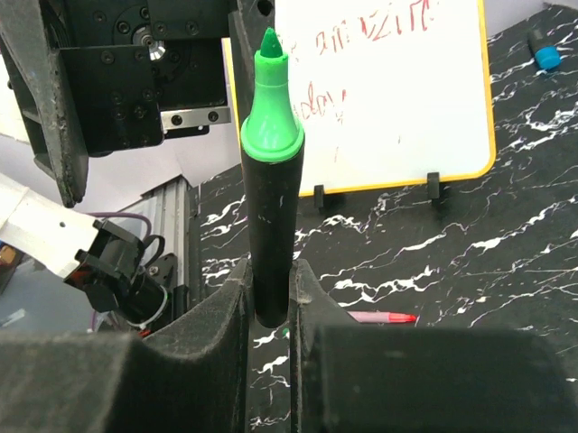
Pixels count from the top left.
Input: Could you estimate how far the thick black pen @ 269,225 is from the camera in millimetres? No need to be exact.
Output: 112
Input: What is the depth value of the yellow-rimmed whiteboard @ 380,90 in millimetres? No need to be exact.
Output: 476
Input: Need the farther of the surface at 65,104 and the surface at 425,359 from the camera.
Output: surface at 65,104
Input: More than 260 mm between the camera and the surface at 237,242? (yes/no)
Output: Yes
Input: Estimate depth: the surface at 501,75. Measure in millimetres. No need to be exact.
Output: 590
Input: Give me the depth of the surface at 139,116. Measure in millimetres. No need to be exact.
Output: 196
Input: dist the yellow-rimmed whiteboard @ 380,90 to the thick black pen @ 269,225 in millimetres? No need to be exact.
Output: 413
Input: Does the surface at 137,290 lie beyond 310 mm of the camera? (yes/no)
Output: Yes
